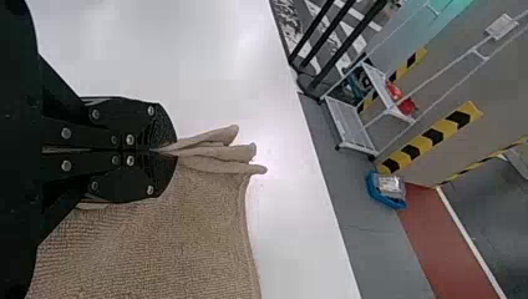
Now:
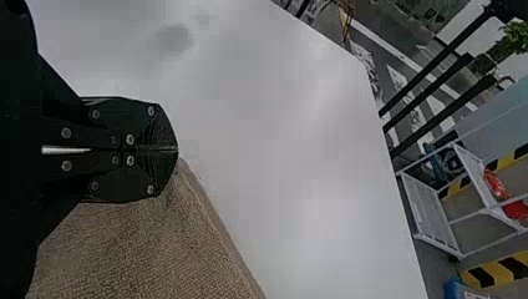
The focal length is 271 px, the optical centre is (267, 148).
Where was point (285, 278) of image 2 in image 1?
[217, 121]
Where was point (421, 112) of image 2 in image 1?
[337, 38]
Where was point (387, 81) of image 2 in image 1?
[306, 14]
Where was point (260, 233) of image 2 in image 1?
[197, 100]
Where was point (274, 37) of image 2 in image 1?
out of view
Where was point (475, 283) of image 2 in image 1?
[386, 170]
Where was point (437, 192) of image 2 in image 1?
[356, 108]
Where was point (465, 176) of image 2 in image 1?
[374, 90]
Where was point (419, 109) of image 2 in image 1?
[334, 35]
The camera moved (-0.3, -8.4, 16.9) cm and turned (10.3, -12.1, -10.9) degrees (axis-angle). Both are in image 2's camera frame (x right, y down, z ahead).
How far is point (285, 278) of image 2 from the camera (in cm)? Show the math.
Same point in image 1: (217, 121)
Lens distortion: small
Corrected for the turn = (217, 121) rotated by (-10.3, 12.1, 10.9) degrees = (276, 166)
Shift in y = 166 - 278 = -112 px
Pixels from centre = 166 - 148 = 18 px
Depth = (focal length * move down - pixels from centre * move ahead) / shift = (271 * (-8.4) - 18 * 16.9) / (-112) = (-2276.4 - 304.2) / (-112) = -2580.6 / (-112) = 23.0 cm
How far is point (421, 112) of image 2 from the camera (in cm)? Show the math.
Same point in image 1: (337, 38)
Lens distortion: small
Corrected for the turn = (337, 38) rotated by (-10.3, 12.1, 10.9) degrees = (413, 105)
Shift in x = 413 - 421 = -8 px, too small to triangulate
Depth ≈ 346.4 cm
